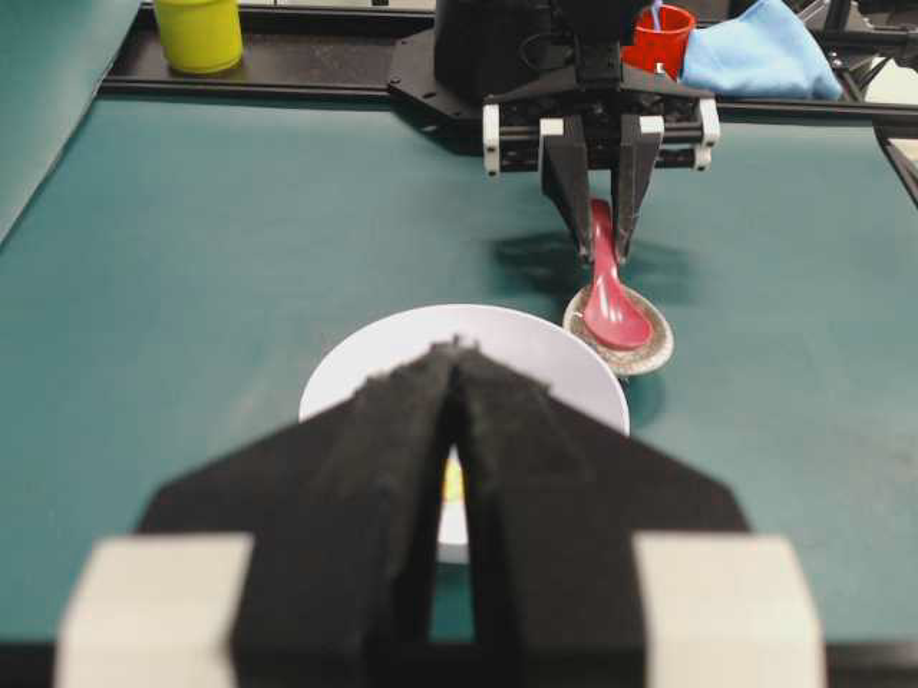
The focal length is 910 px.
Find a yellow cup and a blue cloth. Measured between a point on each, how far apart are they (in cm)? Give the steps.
Yellow cup: pixel (198, 30), depth: about 78.2 cm
Blue cloth: pixel (760, 50), depth: about 82.1 cm
Difference across the image: about 49.7 cm
Depth difference = 82.1 - 78.2 = 3.9 cm
Straight-line distance = sqrt(difference across the image^2 + depth difference^2) = sqrt(49.7^2 + 3.9^2) = 49.9 cm
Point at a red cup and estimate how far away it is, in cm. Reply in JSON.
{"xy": [666, 36], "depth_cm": 76.9}
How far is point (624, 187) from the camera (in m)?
0.51
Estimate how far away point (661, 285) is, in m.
0.59
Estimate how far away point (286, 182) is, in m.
0.68
